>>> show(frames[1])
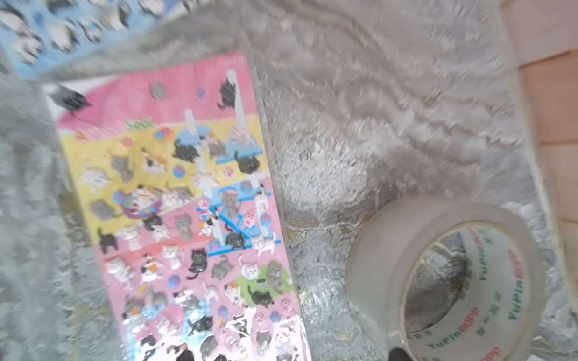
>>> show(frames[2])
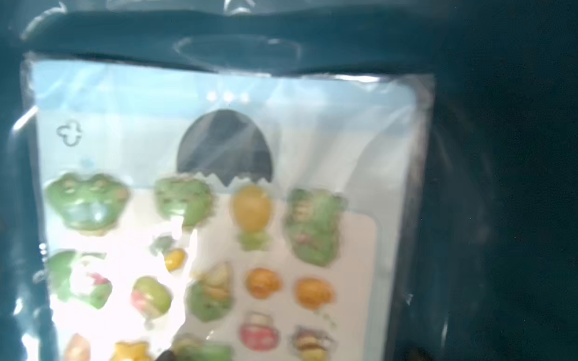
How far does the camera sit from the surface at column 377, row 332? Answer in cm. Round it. 9
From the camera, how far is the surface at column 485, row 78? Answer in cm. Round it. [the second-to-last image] 20
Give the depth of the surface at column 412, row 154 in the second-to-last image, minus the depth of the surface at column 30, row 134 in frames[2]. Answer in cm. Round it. 11
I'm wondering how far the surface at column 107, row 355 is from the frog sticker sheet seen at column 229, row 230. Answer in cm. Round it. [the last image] 5
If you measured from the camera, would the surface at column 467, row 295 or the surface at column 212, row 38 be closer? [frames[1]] surface at column 212, row 38
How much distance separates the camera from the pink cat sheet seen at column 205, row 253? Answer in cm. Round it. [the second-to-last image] 17
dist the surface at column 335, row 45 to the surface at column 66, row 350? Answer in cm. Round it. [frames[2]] 12
